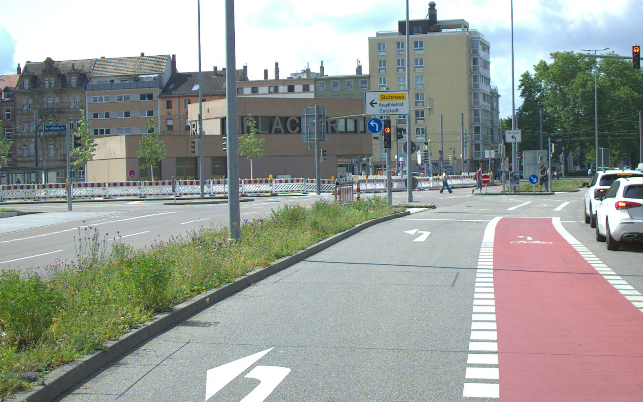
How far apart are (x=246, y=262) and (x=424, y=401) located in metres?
8.20

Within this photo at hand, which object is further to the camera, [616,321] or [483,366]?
[616,321]

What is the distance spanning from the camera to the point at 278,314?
12.5m

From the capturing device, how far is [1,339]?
9.11 meters

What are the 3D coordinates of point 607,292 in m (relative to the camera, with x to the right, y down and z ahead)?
(3.74, 1.23, 14.89)

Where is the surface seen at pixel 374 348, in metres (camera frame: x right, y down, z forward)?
(0.49, 1.33, 10.08)

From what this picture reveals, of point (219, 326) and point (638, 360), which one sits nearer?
point (638, 360)

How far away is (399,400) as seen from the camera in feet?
25.8

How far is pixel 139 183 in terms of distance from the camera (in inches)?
2797

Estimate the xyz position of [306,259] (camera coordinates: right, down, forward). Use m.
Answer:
(-0.22, 1.05, 19.41)

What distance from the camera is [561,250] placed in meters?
22.4

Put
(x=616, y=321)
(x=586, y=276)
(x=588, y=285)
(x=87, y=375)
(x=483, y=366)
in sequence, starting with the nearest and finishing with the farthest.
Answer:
(x=87, y=375) < (x=483, y=366) < (x=616, y=321) < (x=588, y=285) < (x=586, y=276)

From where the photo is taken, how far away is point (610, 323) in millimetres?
11873

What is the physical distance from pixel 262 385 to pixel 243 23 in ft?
41.2

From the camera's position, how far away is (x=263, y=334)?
36.0 feet

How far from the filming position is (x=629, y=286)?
51.7 feet

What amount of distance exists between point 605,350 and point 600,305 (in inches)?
140

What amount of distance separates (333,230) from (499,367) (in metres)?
16.3

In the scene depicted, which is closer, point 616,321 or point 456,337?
point 456,337

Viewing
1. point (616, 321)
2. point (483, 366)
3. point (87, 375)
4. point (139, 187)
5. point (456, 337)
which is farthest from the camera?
point (139, 187)

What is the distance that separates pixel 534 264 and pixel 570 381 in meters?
10.6

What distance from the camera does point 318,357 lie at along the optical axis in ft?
31.6

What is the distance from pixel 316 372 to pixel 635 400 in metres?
2.41
